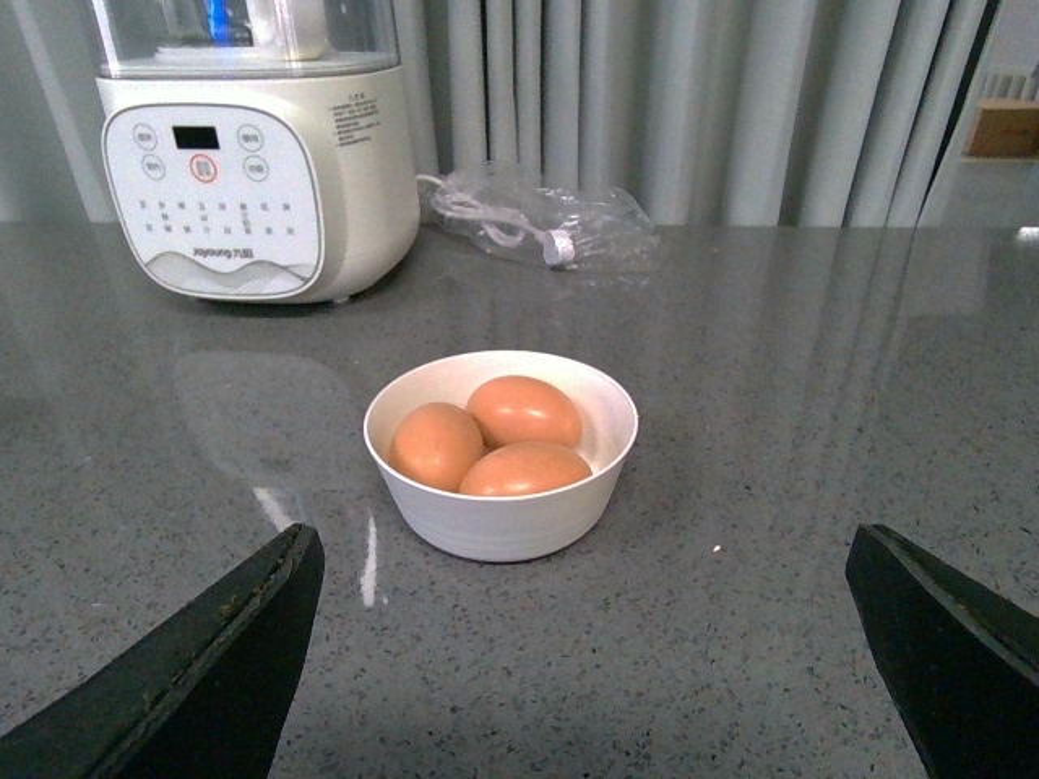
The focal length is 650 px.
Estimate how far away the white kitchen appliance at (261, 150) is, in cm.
44.2
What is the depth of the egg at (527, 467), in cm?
25.8
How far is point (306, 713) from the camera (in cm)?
20.9
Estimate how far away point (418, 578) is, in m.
0.258
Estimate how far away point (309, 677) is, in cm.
22.0
